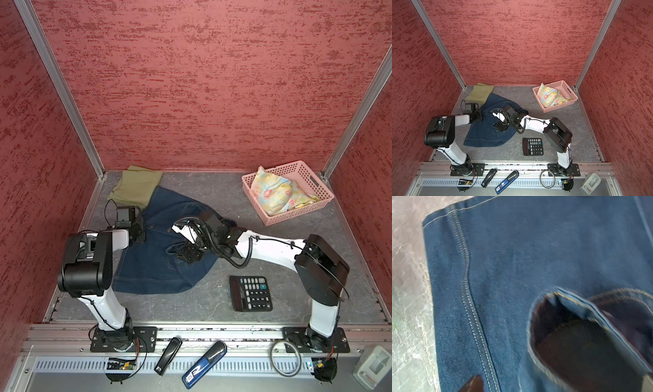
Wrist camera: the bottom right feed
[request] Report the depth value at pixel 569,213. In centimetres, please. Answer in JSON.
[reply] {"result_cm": 22.2}
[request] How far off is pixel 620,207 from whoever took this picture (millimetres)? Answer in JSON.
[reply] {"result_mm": 195}
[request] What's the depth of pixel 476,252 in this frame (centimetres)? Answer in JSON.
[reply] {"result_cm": 26.6}
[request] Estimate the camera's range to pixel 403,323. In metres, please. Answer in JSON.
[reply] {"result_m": 0.285}
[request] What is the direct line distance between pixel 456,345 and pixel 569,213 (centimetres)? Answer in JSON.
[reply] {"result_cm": 18.7}
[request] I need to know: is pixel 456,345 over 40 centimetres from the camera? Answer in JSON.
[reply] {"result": false}
